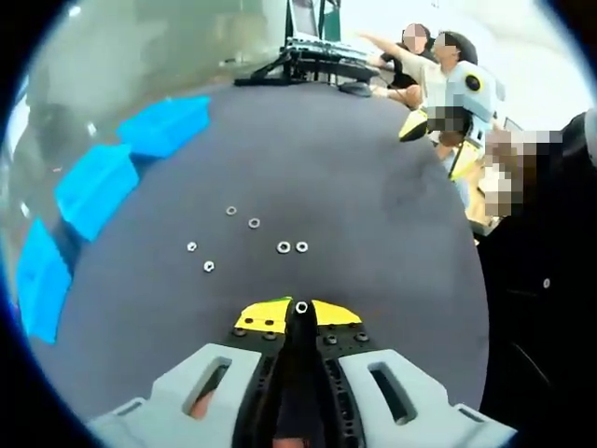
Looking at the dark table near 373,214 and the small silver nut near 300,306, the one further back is the dark table.
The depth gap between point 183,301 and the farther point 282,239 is 1.7 inches.
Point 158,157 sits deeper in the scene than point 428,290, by 3.7 inches.
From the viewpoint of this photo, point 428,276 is 5.5 inches away.
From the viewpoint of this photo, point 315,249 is 6.0 inches away.
